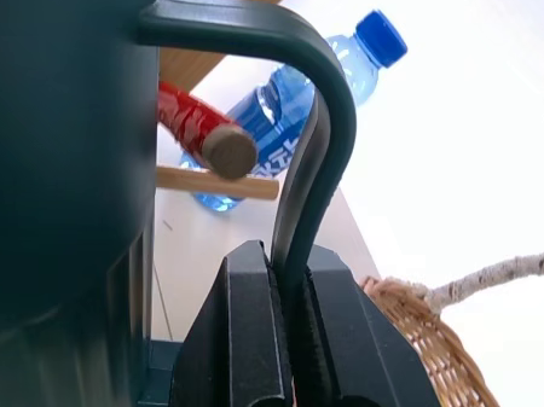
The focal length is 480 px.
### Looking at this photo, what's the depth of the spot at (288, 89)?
362 millimetres

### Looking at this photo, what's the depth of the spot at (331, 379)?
60 millimetres

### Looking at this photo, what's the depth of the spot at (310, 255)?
83 millimetres

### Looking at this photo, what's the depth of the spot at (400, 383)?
61 millimetres

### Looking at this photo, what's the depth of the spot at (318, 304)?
70 millimetres

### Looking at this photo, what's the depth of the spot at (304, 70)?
64 millimetres

